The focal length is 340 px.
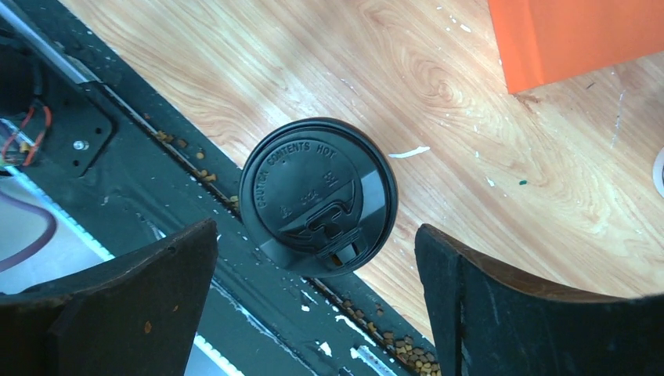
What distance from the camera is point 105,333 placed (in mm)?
75

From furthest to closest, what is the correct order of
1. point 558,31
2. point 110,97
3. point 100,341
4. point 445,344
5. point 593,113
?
point 110,97, point 593,113, point 558,31, point 445,344, point 100,341

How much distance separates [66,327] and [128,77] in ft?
1.044

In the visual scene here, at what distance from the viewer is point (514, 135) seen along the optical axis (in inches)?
10.62

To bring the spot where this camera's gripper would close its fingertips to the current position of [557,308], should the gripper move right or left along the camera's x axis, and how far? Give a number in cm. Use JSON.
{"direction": "right", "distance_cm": 4.3}

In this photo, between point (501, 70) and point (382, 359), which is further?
point (382, 359)

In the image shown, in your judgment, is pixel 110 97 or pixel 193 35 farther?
pixel 110 97

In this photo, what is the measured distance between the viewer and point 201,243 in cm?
12.9

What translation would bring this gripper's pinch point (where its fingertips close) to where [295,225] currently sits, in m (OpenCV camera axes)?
(-0.012, 0.003, 0.031)

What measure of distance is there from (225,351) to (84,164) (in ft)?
0.736

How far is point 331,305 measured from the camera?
0.312 m

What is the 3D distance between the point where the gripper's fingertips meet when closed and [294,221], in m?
0.034

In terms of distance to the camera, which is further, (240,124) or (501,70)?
(240,124)

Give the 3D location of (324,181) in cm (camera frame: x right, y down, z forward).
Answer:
(-0.2, -0.2, 17.6)

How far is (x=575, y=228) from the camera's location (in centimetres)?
27.3

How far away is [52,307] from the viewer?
0.200 feet

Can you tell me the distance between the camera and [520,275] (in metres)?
0.085

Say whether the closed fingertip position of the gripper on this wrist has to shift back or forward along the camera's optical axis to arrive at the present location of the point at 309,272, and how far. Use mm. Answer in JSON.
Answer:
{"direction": "forward", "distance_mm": 32}

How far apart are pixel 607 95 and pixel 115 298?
13.16 inches

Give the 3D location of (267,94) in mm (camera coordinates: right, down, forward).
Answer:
(-53, -80, 292)

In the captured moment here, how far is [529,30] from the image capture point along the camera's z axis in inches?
8.32

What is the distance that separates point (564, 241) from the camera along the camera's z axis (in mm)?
275

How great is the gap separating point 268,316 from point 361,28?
271mm

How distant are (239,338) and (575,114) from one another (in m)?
0.351

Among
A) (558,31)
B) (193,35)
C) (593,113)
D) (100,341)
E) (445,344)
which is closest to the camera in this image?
(100,341)

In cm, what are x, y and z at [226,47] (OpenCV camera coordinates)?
(-8.9, -12.1, 29.1)

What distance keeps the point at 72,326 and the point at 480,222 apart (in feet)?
0.922
